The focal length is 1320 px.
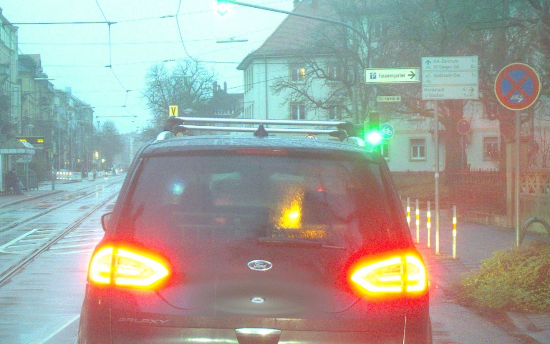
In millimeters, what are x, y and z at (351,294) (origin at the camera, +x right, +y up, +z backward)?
(352, -557, -6048)

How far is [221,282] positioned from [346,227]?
0.64m

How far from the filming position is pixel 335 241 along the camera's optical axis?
6149mm

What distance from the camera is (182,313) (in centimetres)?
606

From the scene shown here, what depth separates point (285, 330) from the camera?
6.11m

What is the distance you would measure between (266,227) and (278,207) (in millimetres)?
114

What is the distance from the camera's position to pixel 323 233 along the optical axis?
20.2ft

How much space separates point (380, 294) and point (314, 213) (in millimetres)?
500

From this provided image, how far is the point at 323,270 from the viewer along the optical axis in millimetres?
6138

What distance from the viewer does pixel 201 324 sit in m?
6.11

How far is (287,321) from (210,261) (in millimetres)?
457

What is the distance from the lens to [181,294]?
6.13 metres

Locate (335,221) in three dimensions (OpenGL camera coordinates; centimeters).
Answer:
(29, -23, -620)

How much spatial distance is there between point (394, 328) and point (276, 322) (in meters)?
0.55

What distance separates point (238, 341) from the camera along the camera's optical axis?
241 inches

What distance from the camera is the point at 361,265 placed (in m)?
6.14

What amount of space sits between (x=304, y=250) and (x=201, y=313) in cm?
56

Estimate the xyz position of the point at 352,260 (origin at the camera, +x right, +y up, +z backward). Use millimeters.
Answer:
(364, -412, -6157)
